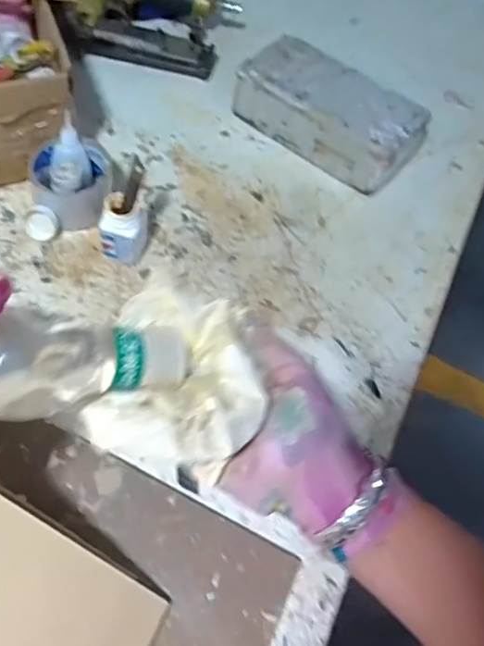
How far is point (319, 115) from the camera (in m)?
0.607
